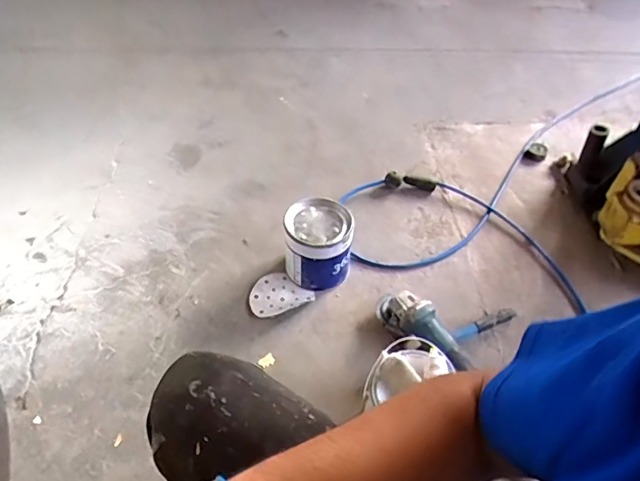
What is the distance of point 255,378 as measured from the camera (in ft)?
1.560

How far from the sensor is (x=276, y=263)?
1.146 m

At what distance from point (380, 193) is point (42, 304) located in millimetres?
883

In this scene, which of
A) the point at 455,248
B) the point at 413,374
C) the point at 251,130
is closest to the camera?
the point at 413,374

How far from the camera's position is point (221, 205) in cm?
134.0

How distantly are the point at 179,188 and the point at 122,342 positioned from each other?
0.508 metres

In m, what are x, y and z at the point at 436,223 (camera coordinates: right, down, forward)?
(0.312, -0.047, 1.319)

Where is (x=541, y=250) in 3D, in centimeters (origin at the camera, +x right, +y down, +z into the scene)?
(57.5, 2.7, 128.1)

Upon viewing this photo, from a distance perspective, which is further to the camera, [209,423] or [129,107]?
[129,107]

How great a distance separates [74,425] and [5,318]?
331 millimetres

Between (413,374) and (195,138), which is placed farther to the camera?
(195,138)

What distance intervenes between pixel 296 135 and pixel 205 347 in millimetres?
808

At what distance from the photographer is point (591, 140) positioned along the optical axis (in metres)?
1.535

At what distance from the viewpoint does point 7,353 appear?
101.6 centimetres

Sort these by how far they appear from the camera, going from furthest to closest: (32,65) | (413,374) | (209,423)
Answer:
1. (32,65)
2. (413,374)
3. (209,423)

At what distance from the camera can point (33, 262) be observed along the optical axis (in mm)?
1187

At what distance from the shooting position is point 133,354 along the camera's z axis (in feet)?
3.330

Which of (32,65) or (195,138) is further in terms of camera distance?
(32,65)

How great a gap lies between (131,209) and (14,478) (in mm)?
696

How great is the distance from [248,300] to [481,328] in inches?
20.04

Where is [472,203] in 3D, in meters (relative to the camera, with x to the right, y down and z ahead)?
(0.433, -0.105, 1.402)

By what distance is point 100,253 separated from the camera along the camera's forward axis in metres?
1.200

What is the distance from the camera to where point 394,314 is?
3.365ft
